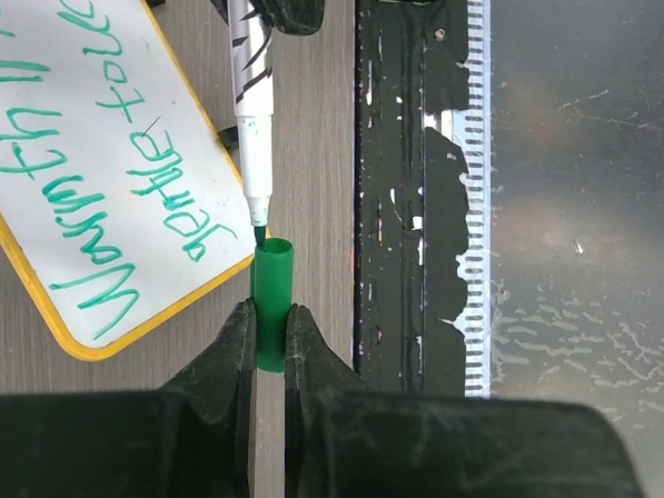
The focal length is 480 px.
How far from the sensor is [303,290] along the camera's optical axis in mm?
430

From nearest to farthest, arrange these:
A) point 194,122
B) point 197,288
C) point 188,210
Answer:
point 197,288 < point 188,210 < point 194,122

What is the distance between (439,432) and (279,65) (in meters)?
0.437

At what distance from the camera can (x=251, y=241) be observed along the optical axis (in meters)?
0.375

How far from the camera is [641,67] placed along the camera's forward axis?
517mm

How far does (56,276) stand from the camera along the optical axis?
0.224 metres

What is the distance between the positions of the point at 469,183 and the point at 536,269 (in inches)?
4.15

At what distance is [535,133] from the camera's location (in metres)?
0.487

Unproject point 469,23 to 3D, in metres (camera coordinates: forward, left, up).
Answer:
(0.472, -0.128, 0.212)

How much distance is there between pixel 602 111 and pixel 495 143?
0.120 metres

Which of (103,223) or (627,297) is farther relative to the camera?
(627,297)

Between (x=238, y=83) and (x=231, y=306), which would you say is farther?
(x=231, y=306)

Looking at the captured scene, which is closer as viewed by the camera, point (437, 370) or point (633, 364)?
point (437, 370)

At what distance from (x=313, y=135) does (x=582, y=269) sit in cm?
29.3

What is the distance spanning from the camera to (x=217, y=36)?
0.416 m

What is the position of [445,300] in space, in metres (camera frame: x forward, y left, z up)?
(0.459, -0.103, -0.048)

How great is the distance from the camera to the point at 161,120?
33.9 cm

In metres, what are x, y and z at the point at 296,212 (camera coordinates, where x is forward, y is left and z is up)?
(0.430, 0.033, 0.032)

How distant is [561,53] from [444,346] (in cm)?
30.6

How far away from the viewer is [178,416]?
3.2 cm

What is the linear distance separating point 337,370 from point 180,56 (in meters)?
0.392

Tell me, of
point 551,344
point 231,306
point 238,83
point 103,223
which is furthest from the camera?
point 551,344

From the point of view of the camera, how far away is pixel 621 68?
20.14 inches
